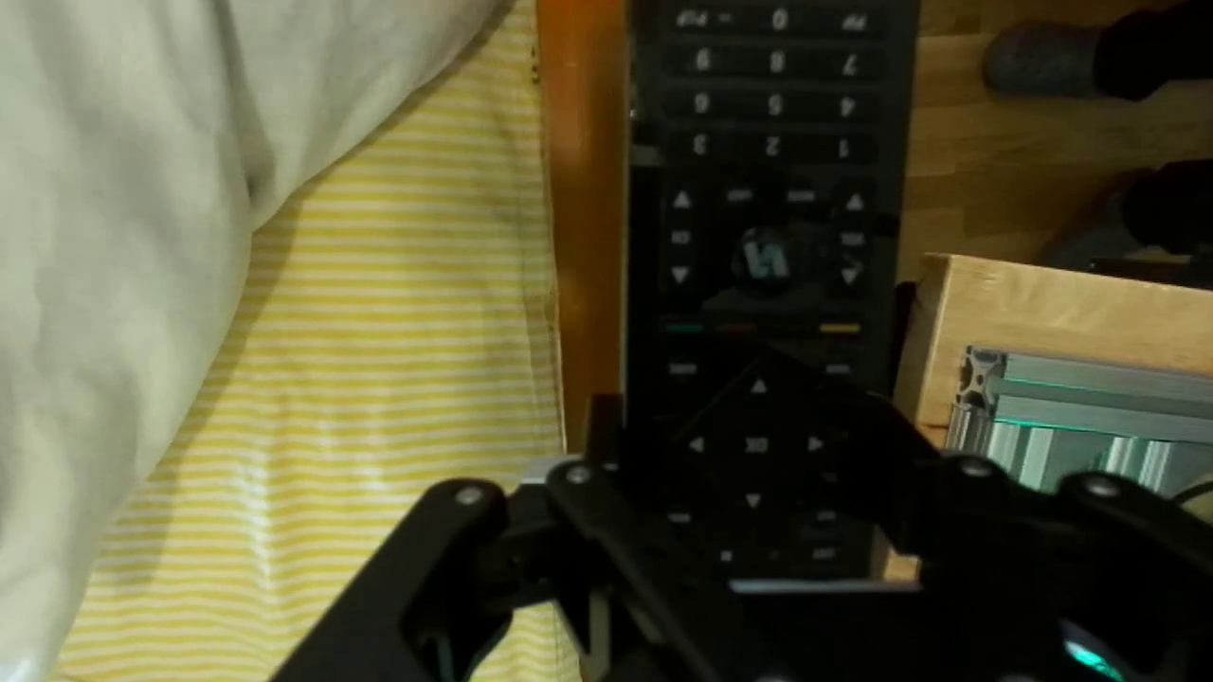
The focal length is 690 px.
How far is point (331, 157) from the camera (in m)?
0.29
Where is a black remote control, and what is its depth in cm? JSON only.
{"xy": [739, 83], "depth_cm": 14.1}
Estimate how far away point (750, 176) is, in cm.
14.4
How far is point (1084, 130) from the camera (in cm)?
128.1
